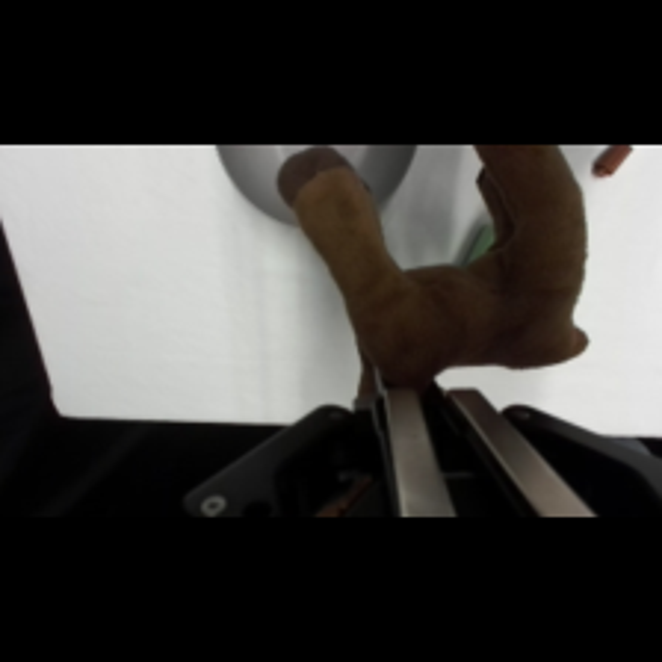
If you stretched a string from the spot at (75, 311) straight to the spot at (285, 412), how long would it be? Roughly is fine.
around 0.29 m

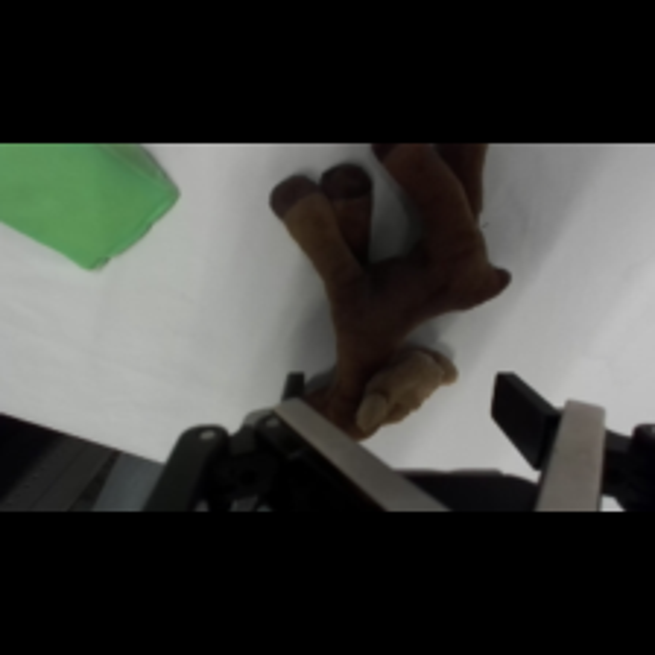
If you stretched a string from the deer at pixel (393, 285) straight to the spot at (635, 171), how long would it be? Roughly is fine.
around 0.18 m

